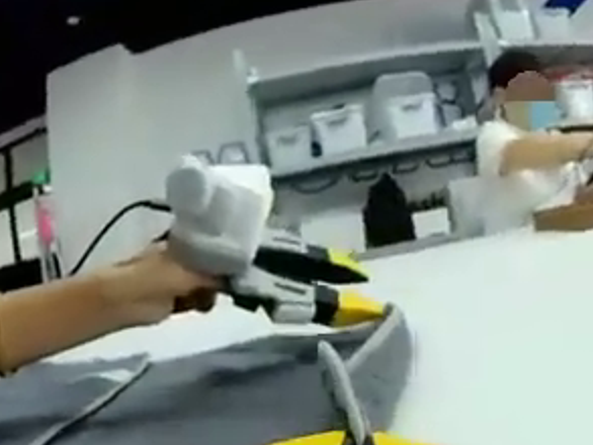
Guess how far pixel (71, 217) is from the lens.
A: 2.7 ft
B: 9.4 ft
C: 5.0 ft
B: 9.4 ft

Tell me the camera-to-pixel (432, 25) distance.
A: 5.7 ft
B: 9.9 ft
B: 9.9 ft

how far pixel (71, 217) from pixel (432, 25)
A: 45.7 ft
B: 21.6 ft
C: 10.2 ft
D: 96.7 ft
C: 10.2 ft

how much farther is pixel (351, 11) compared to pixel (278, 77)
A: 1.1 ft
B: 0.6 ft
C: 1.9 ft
C: 1.9 ft

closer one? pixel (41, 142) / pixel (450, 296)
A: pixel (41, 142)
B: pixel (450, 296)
B: pixel (450, 296)

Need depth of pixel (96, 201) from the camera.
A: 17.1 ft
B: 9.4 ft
B: 9.4 ft

